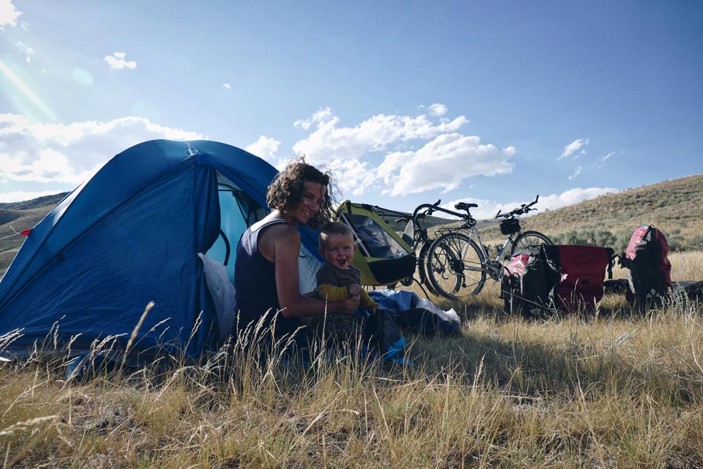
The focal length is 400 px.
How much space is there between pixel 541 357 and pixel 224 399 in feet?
8.09

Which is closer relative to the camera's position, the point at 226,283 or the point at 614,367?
the point at 614,367

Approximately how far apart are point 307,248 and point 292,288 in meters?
1.48

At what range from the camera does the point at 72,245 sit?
369cm

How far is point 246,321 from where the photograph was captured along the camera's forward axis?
10.5 ft

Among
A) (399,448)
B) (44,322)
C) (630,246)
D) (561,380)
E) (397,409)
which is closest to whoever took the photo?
(399,448)

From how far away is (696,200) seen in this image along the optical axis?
28969 mm

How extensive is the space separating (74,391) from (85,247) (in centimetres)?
166

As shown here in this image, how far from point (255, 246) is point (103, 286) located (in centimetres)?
160

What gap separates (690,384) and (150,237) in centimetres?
435

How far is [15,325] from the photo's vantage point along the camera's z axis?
3.46 meters

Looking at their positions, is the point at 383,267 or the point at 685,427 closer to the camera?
the point at 685,427

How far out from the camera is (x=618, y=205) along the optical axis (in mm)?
34188

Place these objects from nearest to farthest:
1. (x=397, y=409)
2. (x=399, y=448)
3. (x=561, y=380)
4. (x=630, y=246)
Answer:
(x=399, y=448) → (x=397, y=409) → (x=561, y=380) → (x=630, y=246)

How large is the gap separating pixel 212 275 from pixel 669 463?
356 cm

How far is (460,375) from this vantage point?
2854mm

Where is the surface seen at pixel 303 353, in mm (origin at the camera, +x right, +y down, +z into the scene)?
(-396, 991, 3295)

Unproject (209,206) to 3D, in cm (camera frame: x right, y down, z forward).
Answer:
(-135, -27, 379)

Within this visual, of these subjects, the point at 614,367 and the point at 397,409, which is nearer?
the point at 397,409

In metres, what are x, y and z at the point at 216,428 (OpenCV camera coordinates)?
(-0.73, 1.04, 2.14)

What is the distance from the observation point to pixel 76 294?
11.5 ft

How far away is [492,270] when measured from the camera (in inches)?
254

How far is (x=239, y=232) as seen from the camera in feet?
18.0
